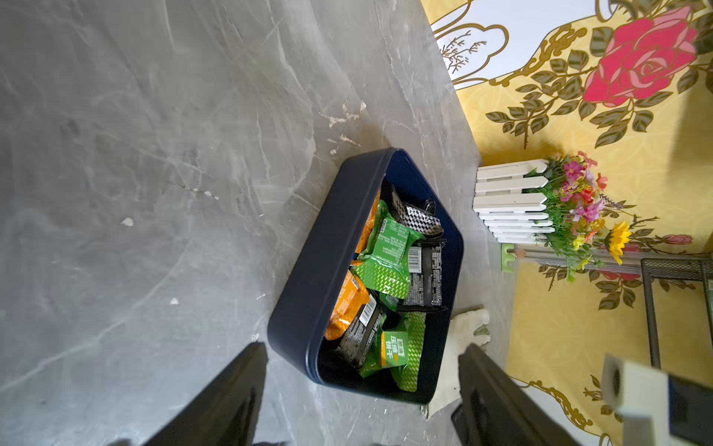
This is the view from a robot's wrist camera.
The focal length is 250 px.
The horizontal offset in the image from the tool tip to the storage box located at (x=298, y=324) is 4.0 cm to the left.
The camera depth at the storage box is 16.7 cm.
